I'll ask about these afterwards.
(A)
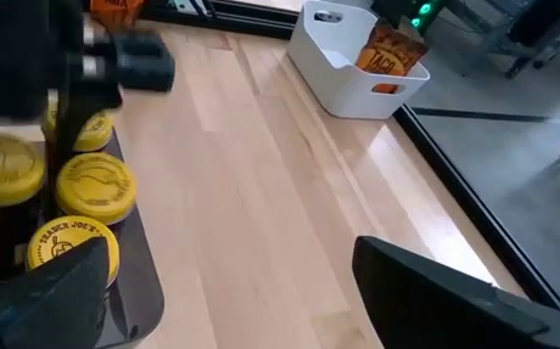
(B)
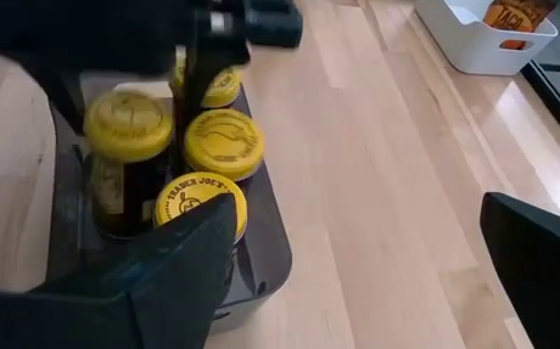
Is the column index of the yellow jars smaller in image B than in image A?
No
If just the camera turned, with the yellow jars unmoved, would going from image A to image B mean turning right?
No
